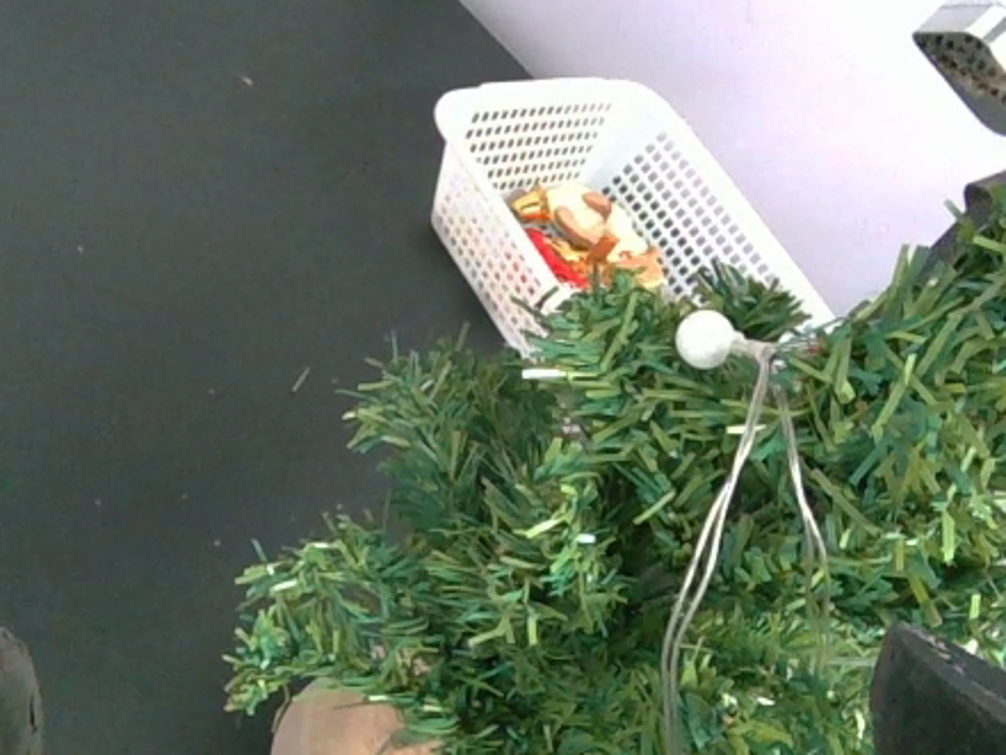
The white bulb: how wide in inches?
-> 0.6 inches
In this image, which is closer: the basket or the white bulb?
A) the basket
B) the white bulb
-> B
